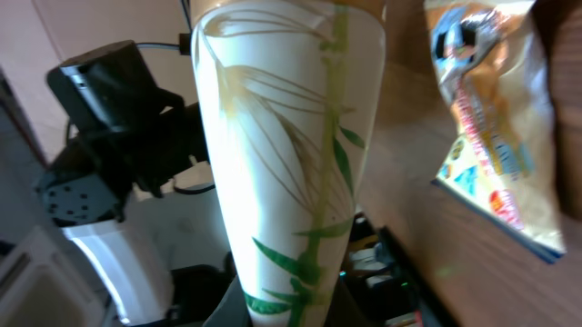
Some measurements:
Give me the range from the camera to point x=392, y=26.
41 centimeters
Tell me how far into the scene point x=88, y=293 sits, measured from the camera.
223 centimeters
Would you say point x=542, y=141 or point x=166, y=306 is farther from the camera?
point x=166, y=306
